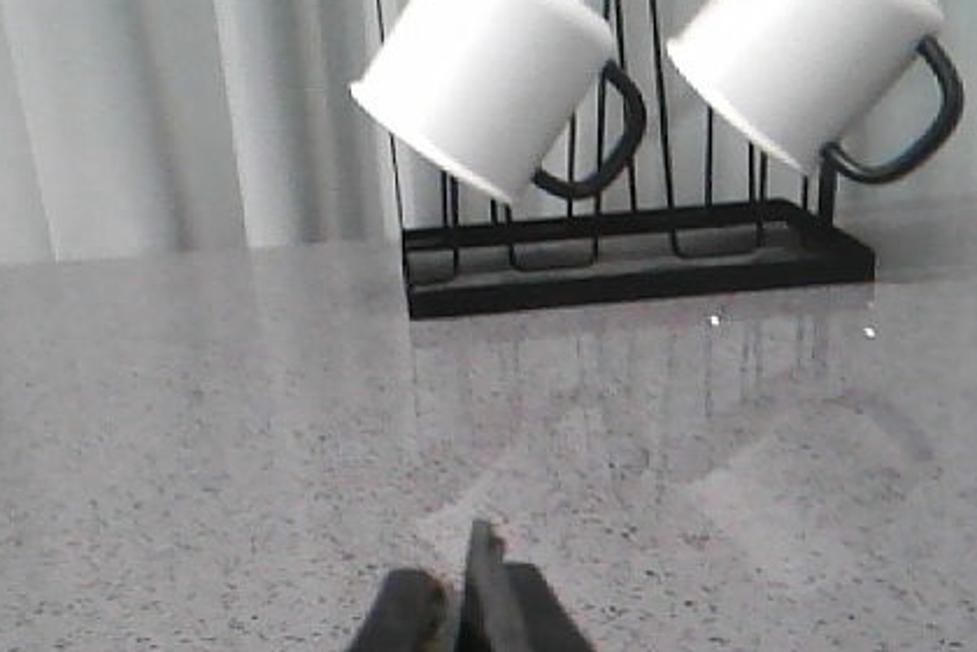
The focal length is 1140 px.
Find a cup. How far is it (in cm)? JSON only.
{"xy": [491, 54], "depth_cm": 47.5}
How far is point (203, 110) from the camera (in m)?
0.703
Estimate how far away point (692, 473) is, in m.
0.375
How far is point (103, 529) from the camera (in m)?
0.366
